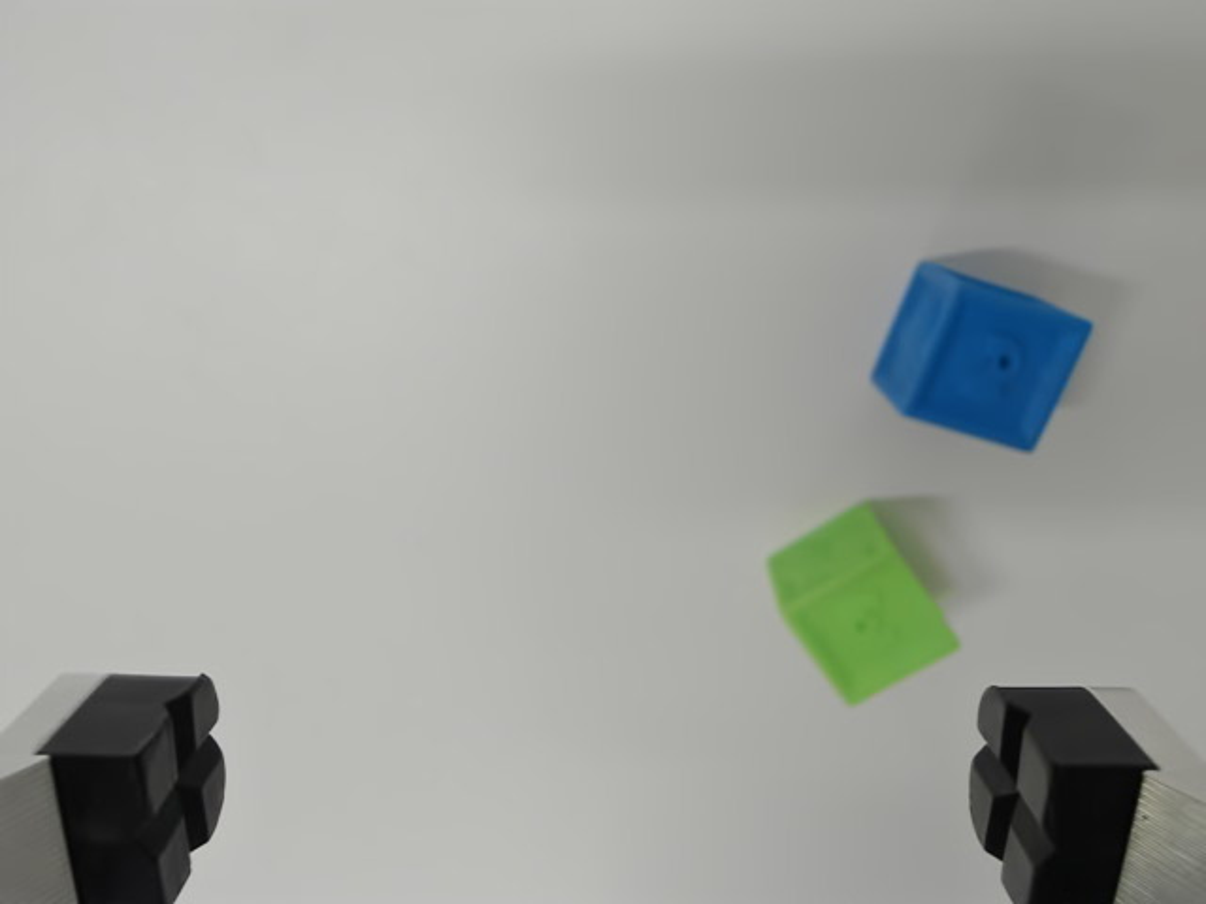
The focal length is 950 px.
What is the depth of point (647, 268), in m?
0.408
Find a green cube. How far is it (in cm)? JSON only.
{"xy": [862, 603], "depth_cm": 39.9}
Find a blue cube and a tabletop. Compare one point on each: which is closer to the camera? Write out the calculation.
Blue cube: pixel (980, 353), depth ≈ 36.3 cm
Tabletop: pixel (415, 339), depth ≈ 42.1 cm
Depths: 36.3 < 42.1
Answer: blue cube
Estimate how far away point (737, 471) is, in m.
0.434
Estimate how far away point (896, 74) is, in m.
0.380
